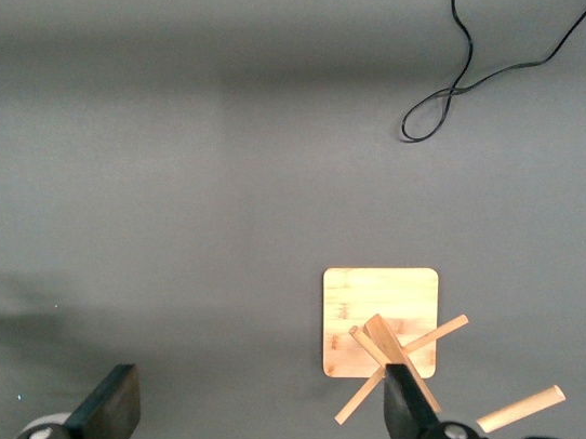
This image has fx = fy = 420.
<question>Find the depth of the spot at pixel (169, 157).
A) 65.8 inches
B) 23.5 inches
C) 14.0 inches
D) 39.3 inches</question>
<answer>B</answer>
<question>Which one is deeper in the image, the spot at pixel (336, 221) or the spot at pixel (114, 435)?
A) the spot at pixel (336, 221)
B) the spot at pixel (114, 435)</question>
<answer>A</answer>
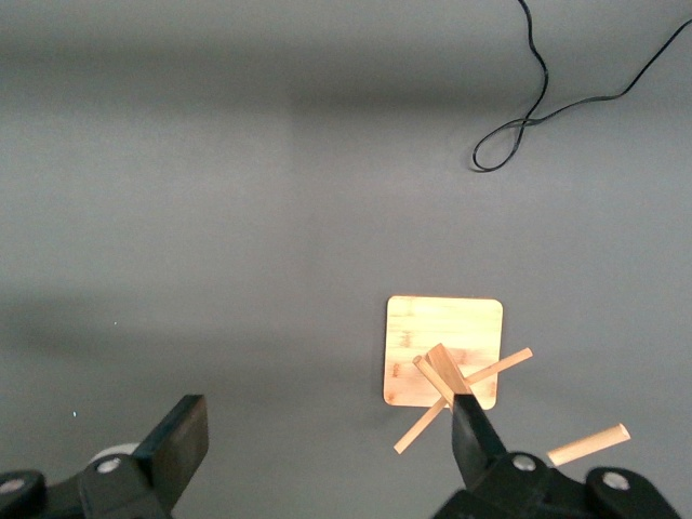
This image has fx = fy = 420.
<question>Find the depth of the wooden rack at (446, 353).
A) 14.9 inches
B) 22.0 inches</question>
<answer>B</answer>
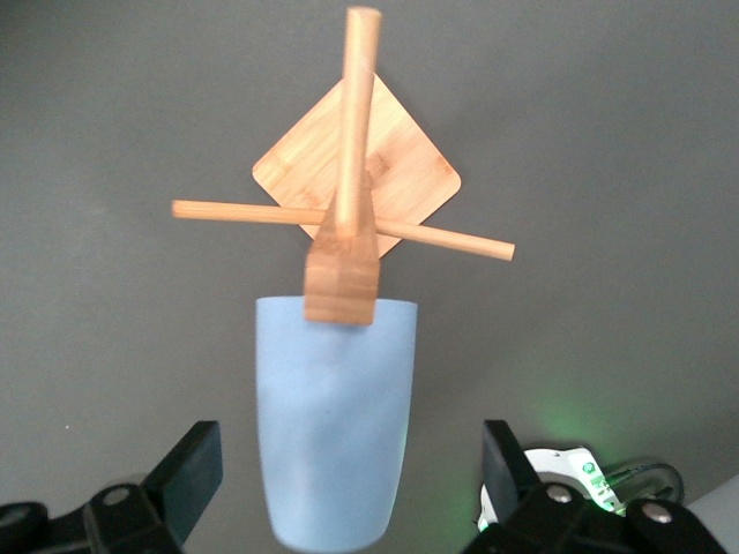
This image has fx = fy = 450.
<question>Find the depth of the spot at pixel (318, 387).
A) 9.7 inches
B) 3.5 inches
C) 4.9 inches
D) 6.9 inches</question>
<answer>D</answer>
